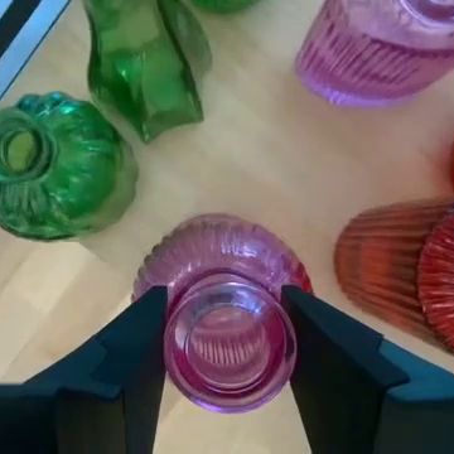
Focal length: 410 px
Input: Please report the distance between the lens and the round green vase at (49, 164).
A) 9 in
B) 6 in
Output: B
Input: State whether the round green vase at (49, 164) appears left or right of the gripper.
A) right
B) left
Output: B
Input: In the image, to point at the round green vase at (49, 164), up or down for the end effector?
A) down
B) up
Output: B
